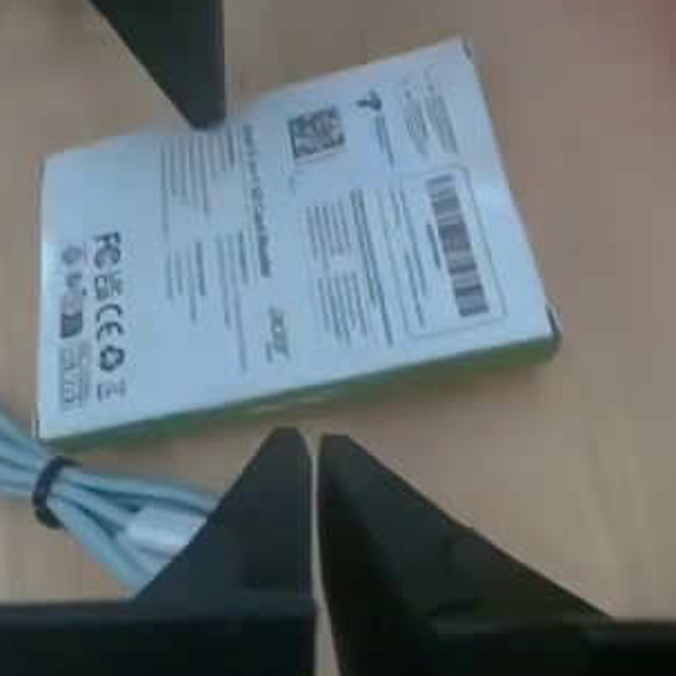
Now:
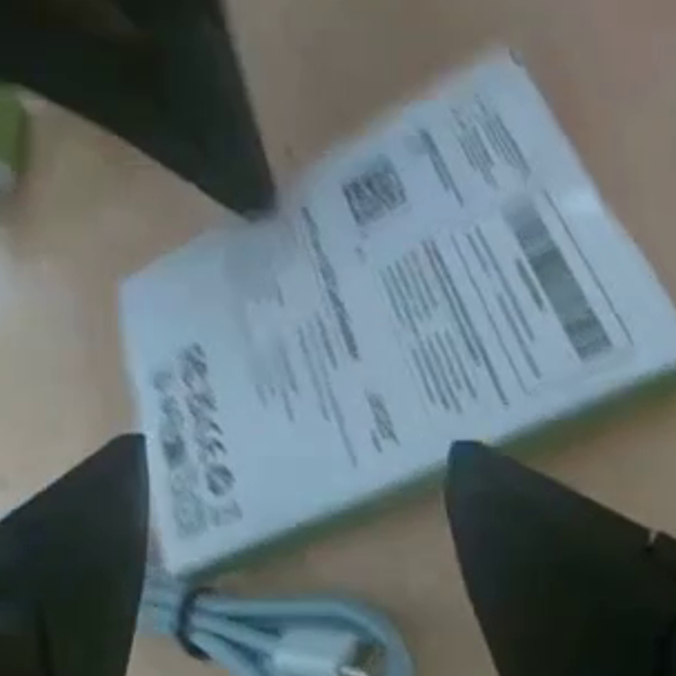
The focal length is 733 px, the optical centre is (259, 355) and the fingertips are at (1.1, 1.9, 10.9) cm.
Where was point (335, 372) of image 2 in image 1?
[244, 285]
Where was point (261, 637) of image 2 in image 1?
[117, 510]
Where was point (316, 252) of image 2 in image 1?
[251, 174]
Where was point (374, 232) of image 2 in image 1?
[308, 169]
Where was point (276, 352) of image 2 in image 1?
[192, 255]
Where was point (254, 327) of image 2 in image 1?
[175, 229]
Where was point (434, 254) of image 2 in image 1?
[358, 202]
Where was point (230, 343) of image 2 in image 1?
[148, 237]
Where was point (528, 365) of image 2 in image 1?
[416, 314]
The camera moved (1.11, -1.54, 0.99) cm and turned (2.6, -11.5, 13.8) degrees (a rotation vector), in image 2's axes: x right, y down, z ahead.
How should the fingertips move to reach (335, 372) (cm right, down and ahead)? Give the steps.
Same point in image 1: (244, 285)
Lens distortion: small
Without the rotation = (244, 285) rotated by (-2.6, 11.5, -13.8) degrees = (378, 305)
Disparity in y = 305 - 372 = -67 px
Pixels from centre = 305 - 355 = -50 px
Depth = (focal length × move down - pixels from centre × move ahead) / disparity = (733 × (-1.54) - (-50) × 0.99) / (-67) = (-1128.82 - (-49.5)) / (-67) = -1079.32 / (-67) = 16.1 cm
Right of the camera = (x - centre x) × depth / focal length = (335 - 259) × 16.1 / 733 = 1.7 cm
Down from the camera = (y - centre y) × depth / focal length = (372 - 355) × 16.1 / 733 = 0.4 cm
Offset = (right, down, depth) - fingertips = (1.7, 0.4, 16.1) - (1.1, 1.9, 10.9) = (0.6, -1.5, 5.2) cm
Between the fingers? no
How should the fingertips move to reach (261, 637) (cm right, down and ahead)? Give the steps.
Same point in image 1: (117, 510)
Lens distortion: small
Without the rotation = (117, 510) rotated by (-2.6, 11.5, -13.8) degrees = (308, 554)
Disparity in y = 554 - 637 = -83 px
Pixels from centre = 554 - 355 = 199 px
Depth = (focal length × move down - pixels from centre × move ahead) / disparity = (733 × (-1.54) - 199 × 0.99) / (-83) = (-1128.82 - 197.01) / (-83) = -1325.83 / (-83) = 16.0 cm
Right of the camera = (x - centre x) × depth / focal length = (261 - 259) × 16.0 / 733 = 0.0 cm
Down from the camera = (y - centre y) × depth / focal length = (637 - 355) × 16.0 / 733 = 6.2 cm
Offset = (right, down, depth) - fingertips = (0.0, 6.2, 16.0) - (1.1, 1.9, 10.9) = (-1.1, 4.3, 5.1) cm
Between the fingers? no
